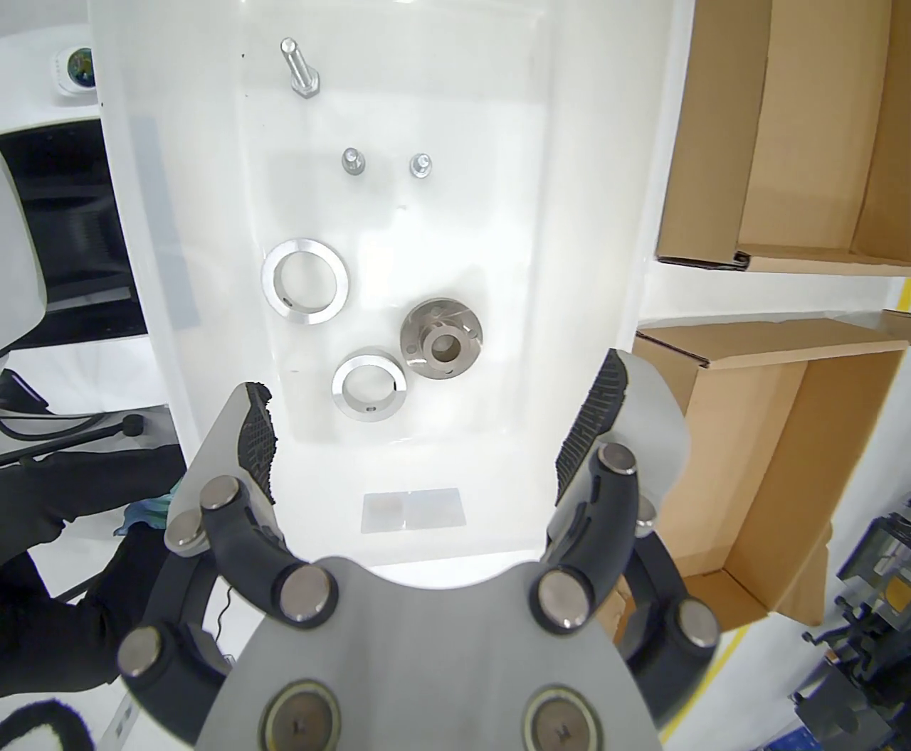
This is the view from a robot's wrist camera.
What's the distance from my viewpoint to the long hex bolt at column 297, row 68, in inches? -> Roughly 6.3 in from the viewpoint.
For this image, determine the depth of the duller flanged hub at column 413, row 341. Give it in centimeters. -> Depth: 22.4 cm.
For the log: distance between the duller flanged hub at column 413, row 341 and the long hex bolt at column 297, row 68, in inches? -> Best guess: 6.1 in.
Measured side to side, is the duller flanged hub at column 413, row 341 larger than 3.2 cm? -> Yes.
